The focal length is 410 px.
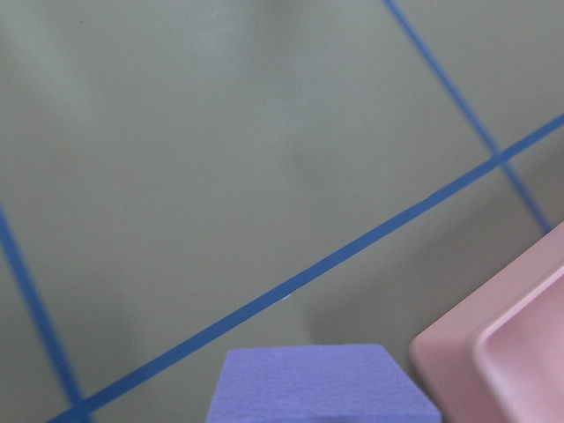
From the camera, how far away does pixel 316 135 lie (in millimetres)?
363

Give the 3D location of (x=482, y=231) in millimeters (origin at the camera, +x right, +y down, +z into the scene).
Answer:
(180, 16, 367)

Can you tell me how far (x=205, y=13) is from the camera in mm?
375

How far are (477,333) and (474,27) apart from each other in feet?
1.117

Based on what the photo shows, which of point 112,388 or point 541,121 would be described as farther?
point 541,121

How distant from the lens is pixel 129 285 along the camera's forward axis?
0.302 m

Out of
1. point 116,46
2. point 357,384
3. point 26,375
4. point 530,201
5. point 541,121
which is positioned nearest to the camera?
point 357,384

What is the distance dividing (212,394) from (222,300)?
67mm

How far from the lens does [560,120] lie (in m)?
0.417

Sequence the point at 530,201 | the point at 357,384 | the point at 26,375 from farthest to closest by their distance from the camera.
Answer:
the point at 530,201 > the point at 26,375 > the point at 357,384

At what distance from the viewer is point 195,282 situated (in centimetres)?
31.2

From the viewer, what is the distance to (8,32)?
1.106 ft

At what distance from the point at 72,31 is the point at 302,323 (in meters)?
0.311

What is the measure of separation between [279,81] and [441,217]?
189mm

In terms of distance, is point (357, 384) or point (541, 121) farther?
point (541, 121)

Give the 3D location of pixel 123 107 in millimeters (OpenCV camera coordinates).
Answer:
(-131, -87, 338)

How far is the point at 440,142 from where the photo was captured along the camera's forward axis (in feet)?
1.260

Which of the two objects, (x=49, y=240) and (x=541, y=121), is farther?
(x=541, y=121)

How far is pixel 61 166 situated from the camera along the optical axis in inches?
12.45

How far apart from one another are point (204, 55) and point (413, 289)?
272 millimetres

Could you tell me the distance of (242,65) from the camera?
36.8 cm

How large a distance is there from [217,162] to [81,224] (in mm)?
114

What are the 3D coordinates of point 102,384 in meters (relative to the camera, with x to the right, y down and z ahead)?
(-0.124, 0.119, 0.282)
